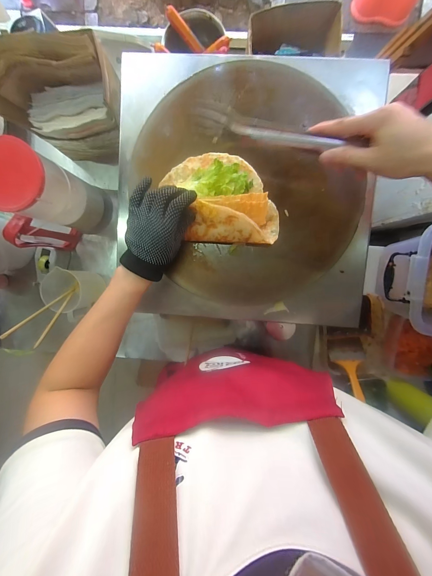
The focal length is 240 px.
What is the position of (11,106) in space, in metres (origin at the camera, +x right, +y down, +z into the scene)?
(-0.375, -0.333, 0.439)

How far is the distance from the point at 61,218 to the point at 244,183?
0.369 m

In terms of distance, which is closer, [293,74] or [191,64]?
[293,74]

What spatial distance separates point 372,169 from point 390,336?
485 millimetres

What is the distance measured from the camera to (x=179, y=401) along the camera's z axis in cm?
27.4

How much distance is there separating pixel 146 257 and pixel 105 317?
0.322ft

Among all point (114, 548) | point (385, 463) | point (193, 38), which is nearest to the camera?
point (114, 548)

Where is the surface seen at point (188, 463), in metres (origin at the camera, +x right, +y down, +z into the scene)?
(-0.025, 0.161, 0.219)

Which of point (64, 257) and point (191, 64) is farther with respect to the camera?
point (64, 257)

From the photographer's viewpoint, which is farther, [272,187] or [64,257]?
[64,257]

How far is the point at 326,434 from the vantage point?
22.7cm

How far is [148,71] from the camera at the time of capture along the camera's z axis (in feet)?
1.405

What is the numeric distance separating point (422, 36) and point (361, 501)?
896mm

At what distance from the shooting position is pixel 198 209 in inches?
13.91

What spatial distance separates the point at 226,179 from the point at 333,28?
0.421 metres

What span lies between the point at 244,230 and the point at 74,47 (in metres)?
0.414

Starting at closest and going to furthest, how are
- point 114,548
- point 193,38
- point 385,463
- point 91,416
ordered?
point 114,548, point 385,463, point 91,416, point 193,38

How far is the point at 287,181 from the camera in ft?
1.313

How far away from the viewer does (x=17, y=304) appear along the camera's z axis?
0.698 m

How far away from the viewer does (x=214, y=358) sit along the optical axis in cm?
39.9

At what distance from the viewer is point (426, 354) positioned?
1.902 ft

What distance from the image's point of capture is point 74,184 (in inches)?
18.36

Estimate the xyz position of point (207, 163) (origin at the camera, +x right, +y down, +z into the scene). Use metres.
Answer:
(-0.014, -0.202, 0.387)
